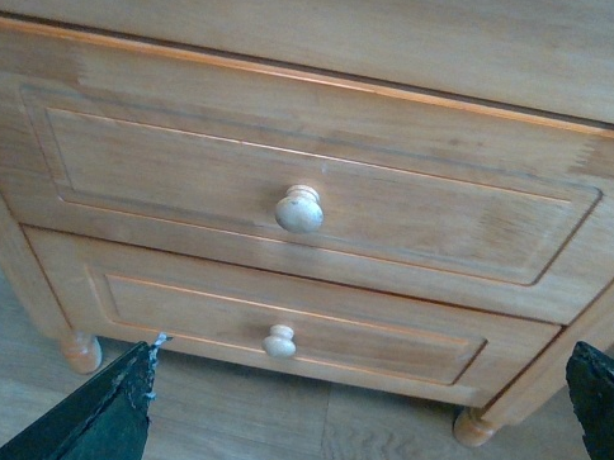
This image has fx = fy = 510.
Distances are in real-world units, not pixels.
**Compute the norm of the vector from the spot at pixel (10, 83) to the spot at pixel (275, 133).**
About 13.6 cm, straight-line.

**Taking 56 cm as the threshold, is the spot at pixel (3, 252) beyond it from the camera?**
no

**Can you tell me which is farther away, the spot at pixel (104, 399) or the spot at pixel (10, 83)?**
The spot at pixel (10, 83), I'd say.

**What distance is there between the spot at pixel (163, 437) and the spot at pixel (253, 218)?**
Approximately 32.4 cm.

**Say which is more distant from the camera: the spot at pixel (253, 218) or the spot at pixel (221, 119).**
It's the spot at pixel (253, 218).

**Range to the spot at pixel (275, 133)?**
Roughly 24.8 cm.

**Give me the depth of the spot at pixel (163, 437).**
I'd say 50.6 cm.

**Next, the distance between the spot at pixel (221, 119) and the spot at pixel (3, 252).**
That's roughly 22.7 cm.

